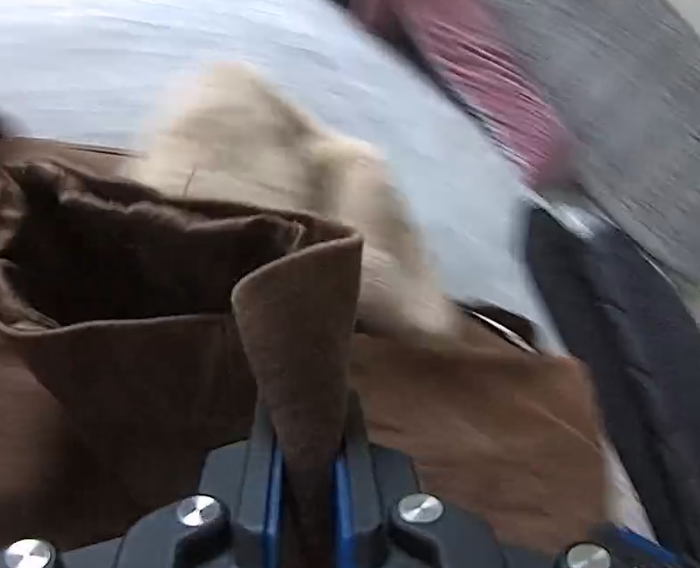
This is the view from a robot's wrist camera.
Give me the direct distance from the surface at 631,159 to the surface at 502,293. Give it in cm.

approx 119.5 cm

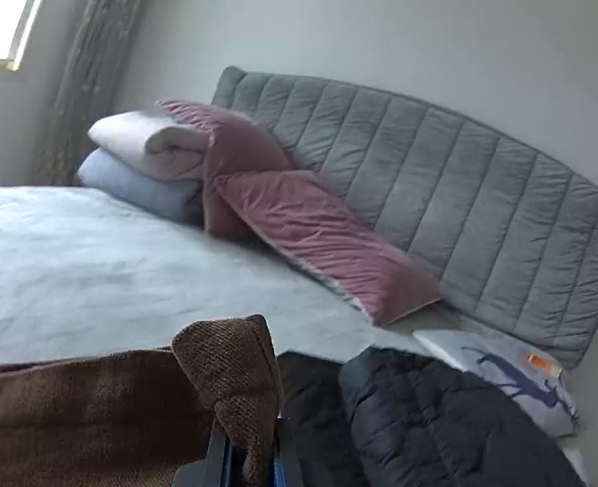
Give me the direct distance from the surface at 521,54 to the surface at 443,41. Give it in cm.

approx 31.7 cm

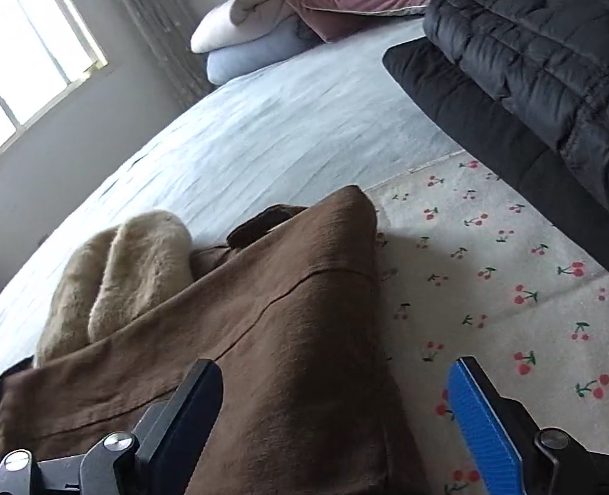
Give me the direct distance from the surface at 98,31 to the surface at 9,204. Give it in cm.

approx 122.1 cm

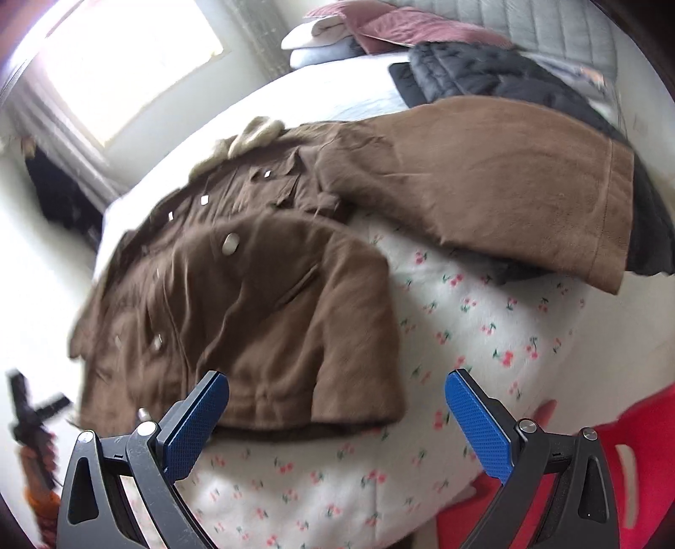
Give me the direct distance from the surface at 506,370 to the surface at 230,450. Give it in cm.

approx 26.2 cm

